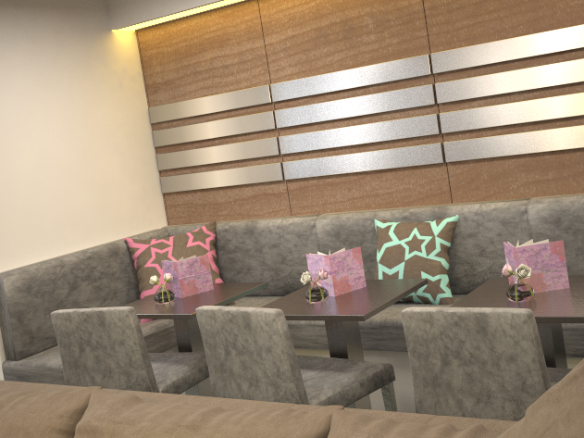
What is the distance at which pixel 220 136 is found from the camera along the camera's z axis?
4418 millimetres

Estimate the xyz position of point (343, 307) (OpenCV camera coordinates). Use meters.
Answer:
(0.18, 0.31, 2.88)

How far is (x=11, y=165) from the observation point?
12.9 ft

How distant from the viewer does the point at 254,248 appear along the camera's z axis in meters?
4.22

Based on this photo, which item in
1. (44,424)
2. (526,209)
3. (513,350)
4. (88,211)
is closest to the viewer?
(513,350)

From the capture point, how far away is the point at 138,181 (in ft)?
15.1

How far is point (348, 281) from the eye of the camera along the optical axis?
312cm

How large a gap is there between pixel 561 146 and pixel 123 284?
2.25m

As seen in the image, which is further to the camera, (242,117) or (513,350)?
(242,117)

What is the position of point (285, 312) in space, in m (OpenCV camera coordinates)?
(-0.02, 0.33, 2.95)

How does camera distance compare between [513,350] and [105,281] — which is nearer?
[513,350]

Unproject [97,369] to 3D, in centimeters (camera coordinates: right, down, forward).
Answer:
(-72, 55, 307)

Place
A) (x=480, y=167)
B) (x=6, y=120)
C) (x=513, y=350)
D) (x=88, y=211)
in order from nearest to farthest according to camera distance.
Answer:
(x=513, y=350) < (x=480, y=167) < (x=6, y=120) < (x=88, y=211)

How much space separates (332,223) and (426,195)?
18.3 inches

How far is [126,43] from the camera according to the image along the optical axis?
458 cm

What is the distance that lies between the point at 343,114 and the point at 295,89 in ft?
1.00

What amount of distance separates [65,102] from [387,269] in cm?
189

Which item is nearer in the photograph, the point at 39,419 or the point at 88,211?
the point at 39,419

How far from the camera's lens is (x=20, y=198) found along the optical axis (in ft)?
13.0

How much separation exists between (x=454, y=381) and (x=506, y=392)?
15cm

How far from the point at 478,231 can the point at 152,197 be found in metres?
1.99

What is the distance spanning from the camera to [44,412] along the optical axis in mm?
2302

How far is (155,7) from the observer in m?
4.29
